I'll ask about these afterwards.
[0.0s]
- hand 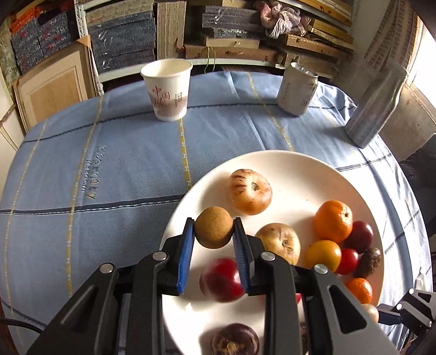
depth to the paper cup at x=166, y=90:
8.1in.
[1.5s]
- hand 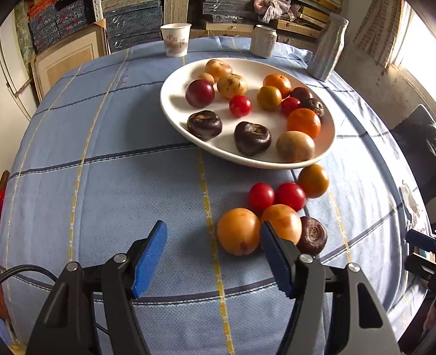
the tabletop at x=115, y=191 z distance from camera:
6.6in.
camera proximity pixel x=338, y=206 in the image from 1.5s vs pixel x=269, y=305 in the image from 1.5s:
Pixel x=269, y=305 in the image from 1.5s.
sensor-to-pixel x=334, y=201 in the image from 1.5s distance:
7.4in.
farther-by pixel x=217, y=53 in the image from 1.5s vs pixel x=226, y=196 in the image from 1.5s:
7.5in.
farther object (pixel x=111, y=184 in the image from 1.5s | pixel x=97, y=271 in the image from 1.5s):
Pixel x=111, y=184 in the image from 1.5s.
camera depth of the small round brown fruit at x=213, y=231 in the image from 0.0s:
4.2in.
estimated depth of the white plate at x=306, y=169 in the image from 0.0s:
7.7in.
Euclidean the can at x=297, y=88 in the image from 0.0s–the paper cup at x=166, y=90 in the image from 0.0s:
8.4in.
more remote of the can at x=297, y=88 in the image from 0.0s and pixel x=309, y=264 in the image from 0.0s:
The can at x=297, y=88 in the image from 0.0s.
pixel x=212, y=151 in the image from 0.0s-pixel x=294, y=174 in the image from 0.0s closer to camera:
Pixel x=294, y=174 in the image from 0.0s.
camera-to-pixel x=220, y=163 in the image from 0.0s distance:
8.7in.
